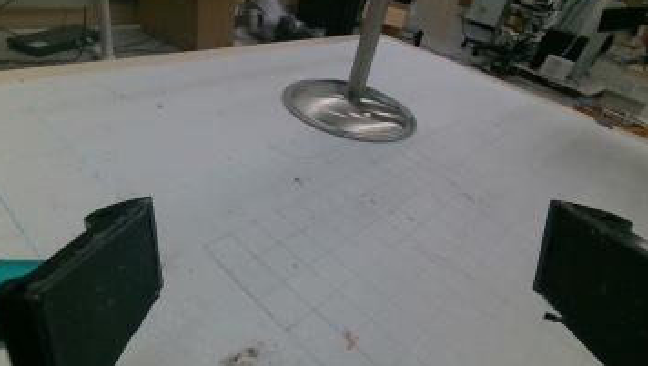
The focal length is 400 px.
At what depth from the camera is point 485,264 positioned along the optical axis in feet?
0.886

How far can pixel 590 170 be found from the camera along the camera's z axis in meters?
0.446

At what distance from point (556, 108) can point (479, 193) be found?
36.7 centimetres

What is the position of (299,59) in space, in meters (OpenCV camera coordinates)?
(-0.035, -0.171, 0.550)

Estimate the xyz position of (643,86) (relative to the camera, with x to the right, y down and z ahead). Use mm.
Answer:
(2719, -821, 3480)

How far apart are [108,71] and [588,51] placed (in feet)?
11.827

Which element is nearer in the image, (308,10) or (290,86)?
(290,86)

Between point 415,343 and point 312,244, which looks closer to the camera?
point 415,343

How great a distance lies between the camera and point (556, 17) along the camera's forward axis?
3.331 m

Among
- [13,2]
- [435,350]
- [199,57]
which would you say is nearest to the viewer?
[435,350]

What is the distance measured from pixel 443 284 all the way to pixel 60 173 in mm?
256

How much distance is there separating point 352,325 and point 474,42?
3799 mm

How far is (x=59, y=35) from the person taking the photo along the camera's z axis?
1.793m

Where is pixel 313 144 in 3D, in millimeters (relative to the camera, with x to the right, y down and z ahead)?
(-9, -34, 357)

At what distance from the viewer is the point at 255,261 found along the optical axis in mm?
227

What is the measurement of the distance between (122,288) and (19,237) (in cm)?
18.4

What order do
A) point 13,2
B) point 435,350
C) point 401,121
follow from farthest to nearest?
point 13,2, point 401,121, point 435,350

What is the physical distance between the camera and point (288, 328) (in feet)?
0.642

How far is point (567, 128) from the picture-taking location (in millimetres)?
551

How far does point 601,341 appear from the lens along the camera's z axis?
7.9cm

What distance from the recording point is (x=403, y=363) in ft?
0.636

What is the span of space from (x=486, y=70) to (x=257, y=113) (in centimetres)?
331.5

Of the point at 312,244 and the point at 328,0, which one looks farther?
the point at 328,0
